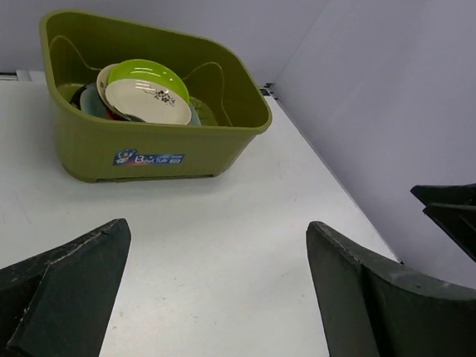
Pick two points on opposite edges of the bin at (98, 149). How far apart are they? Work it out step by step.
Real span ≈ 29.9 cm
Opposite edges: (153, 28), (159, 178)
Span in the image = √((159 − 153)² + (178 − 28)²) = 150 px
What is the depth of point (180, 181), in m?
0.65
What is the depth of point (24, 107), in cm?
59.8
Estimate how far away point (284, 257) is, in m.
0.65
